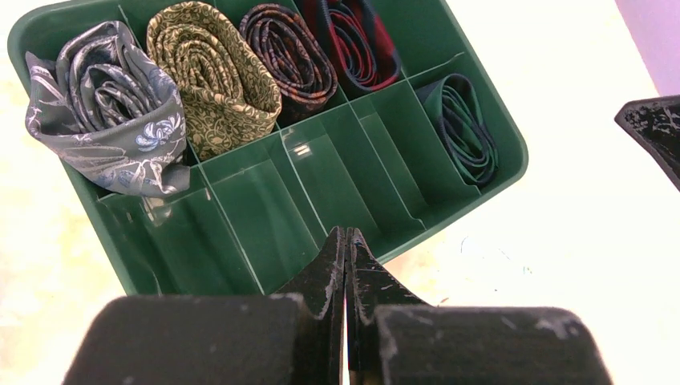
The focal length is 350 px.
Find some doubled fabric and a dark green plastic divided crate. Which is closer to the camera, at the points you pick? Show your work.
Doubled fabric: pixel (199, 50), depth ≈ 24.1 cm
Dark green plastic divided crate: pixel (353, 168), depth ≈ 31.4 cm
Compare the depths: 24.1 < 31.4
Closer: doubled fabric
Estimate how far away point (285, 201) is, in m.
0.303
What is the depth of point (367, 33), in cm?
29.1
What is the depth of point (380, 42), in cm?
28.9
